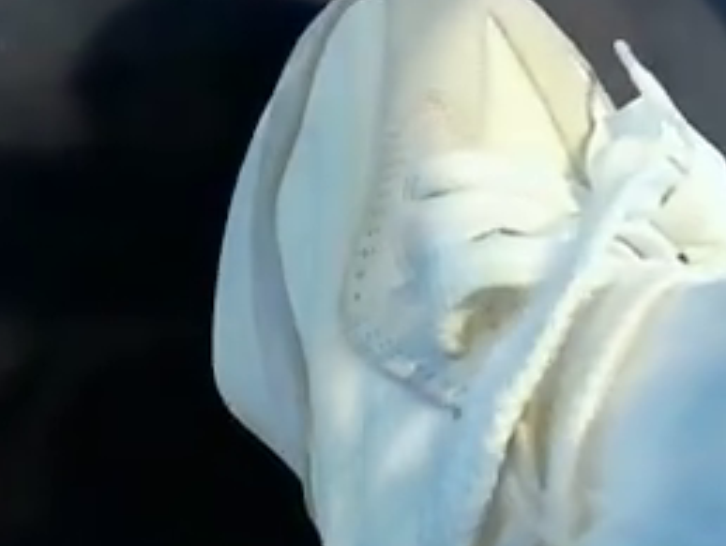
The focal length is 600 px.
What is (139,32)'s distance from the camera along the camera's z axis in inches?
6.70

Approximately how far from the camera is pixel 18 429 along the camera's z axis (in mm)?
126

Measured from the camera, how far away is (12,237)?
0.141 meters

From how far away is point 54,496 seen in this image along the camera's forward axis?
0.123 meters

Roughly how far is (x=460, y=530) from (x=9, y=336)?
4.78 inches

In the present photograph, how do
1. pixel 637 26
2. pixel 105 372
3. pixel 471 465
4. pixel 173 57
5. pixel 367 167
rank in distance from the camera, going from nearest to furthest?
1. pixel 471 465
2. pixel 367 167
3. pixel 105 372
4. pixel 173 57
5. pixel 637 26

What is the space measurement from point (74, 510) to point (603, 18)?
10.28 inches

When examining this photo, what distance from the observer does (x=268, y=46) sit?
0.178 m

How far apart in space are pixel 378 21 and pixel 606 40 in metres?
0.141

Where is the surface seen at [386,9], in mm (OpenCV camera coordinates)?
(4, -62, 128)

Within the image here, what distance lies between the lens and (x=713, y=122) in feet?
0.746

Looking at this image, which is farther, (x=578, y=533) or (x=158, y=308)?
(x=158, y=308)

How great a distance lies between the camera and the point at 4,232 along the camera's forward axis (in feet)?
0.462

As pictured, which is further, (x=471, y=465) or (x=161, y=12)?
(x=161, y=12)

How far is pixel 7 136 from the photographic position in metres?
0.150

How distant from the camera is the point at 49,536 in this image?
119 mm

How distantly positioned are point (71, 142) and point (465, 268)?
4.77 inches

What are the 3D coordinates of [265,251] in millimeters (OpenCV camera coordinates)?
(-21, -5, 130)

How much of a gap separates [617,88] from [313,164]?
5.85 inches

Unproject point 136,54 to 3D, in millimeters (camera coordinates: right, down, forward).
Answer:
(-69, -71, 167)

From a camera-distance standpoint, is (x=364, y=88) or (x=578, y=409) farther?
(x=364, y=88)

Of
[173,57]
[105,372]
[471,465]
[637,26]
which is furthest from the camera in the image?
[637,26]

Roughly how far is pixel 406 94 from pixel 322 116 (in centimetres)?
1.9
